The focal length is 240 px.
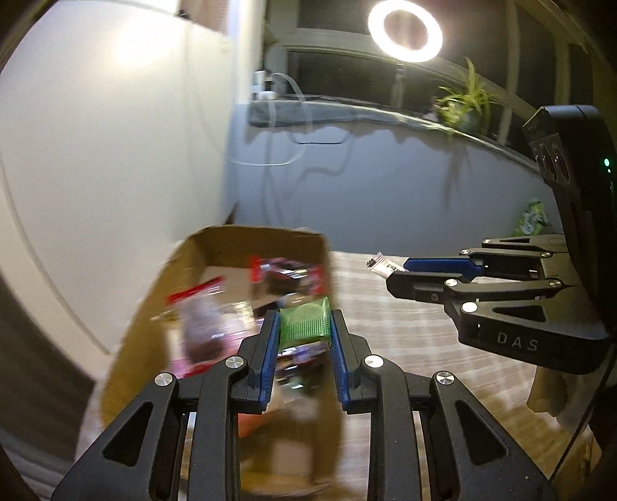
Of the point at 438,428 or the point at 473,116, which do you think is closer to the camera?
the point at 438,428

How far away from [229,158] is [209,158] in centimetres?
14.3

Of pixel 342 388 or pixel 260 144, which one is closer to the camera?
pixel 342 388

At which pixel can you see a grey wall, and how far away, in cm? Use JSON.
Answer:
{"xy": [385, 185], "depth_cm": 69.4}

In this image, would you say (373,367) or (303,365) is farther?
(303,365)

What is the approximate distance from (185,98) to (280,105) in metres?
0.309

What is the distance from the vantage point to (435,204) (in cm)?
71.4

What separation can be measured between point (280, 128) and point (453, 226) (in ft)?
2.265

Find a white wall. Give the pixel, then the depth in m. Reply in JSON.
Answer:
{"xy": [115, 153], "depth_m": 0.198}

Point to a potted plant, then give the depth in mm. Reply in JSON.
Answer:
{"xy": [462, 103], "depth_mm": 503}

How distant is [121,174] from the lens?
0.717 ft

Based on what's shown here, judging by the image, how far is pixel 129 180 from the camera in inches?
9.39

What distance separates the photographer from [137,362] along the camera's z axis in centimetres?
15.6

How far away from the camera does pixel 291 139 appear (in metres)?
0.624

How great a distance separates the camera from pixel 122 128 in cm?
19.6

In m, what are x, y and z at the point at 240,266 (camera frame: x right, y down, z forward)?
(-0.086, 0.014, 0.314)

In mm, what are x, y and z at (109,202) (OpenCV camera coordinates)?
(-230, -64, 206)

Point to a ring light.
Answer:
[405, 34]

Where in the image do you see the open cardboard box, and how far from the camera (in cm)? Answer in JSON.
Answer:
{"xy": [162, 292], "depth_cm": 21.2}

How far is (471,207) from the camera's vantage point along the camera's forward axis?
70.3 centimetres

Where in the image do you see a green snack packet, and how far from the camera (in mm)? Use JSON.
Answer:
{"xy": [304, 323], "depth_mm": 114}

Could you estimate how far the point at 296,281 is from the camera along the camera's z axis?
0.266 metres

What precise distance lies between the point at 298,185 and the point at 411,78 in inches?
41.68
